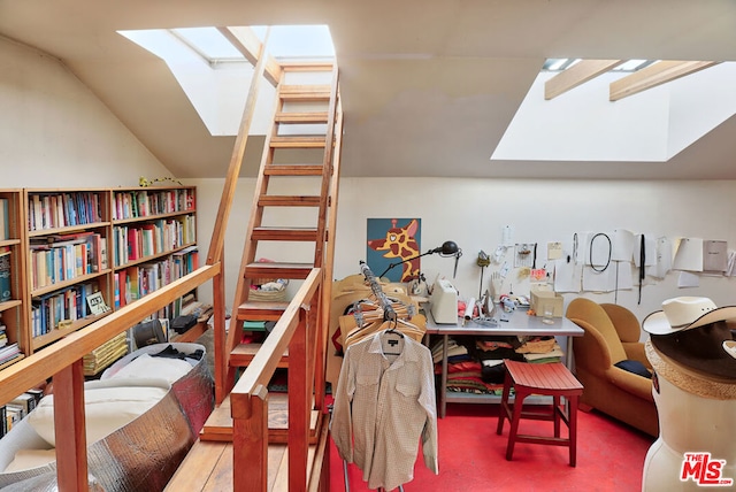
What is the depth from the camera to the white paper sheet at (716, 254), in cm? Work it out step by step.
Opposite edges: (715, 240), (715, 273)
Real size across the view ≈ 33.3 cm
Apparent size = 273 − 240 = 33 px
Focal length ≈ 410 px
Depth = focal length × real size ÷ apparent size = 410 × 33.3 ÷ 33 = 413.7 cm
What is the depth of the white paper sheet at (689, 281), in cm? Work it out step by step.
Opposite edges: (677, 279), (699, 279)
Real size across the view ≈ 22.6 cm
Apparent size = 699 − 677 = 22 px
Depth = focal length × real size ÷ apparent size = 410 × 22.6 ÷ 22 = 421.2 cm
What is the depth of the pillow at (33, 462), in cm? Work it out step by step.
Opposite edges: (5, 469), (56, 458)
Real size across the view ≈ 20.0 cm
Apparent size = √((56 − 5)² + (469 − 458)²) = 52 px
Depth = focal length × real size ÷ apparent size = 410 × 20.0 ÷ 52 = 157.7 cm
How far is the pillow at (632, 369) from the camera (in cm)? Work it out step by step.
Opposite edges: (614, 364), (651, 376)
Real size across the view ≈ 30.8 cm
Apparent size = √((651 − 614)² + (376 − 364)²) = 39 px
Depth = focal length × real size ÷ apparent size = 410 × 30.8 ÷ 39 = 323.8 cm
